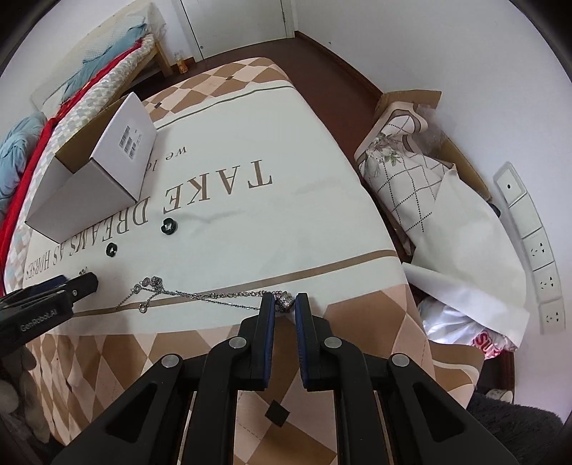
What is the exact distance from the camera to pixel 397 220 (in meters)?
0.460

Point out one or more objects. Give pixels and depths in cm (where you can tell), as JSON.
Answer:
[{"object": "bench", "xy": [286, 229], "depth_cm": 14.9}, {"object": "silver necklace", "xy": [200, 294]}]

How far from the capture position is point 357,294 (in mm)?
127

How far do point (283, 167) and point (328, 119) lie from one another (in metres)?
0.826

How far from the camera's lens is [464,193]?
0.402m

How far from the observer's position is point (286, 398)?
0.354ft

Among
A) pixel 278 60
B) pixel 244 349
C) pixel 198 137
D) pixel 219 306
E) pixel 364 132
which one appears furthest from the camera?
pixel 278 60

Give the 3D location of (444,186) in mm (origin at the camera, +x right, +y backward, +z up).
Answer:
(383, -413, 135)

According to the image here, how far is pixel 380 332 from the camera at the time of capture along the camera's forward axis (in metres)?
0.116

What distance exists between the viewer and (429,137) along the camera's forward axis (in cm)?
47.9

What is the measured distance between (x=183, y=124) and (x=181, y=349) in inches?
9.49

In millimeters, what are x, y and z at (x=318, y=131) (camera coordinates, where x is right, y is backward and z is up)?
(31, -184, 103)

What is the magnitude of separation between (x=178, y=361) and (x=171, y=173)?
18.1 centimetres

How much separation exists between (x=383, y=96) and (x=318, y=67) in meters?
0.998

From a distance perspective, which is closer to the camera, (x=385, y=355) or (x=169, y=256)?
(x=385, y=355)

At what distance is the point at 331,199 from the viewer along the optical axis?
0.505 feet

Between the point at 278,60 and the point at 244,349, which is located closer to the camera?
the point at 244,349

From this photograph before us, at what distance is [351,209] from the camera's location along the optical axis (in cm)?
14.9
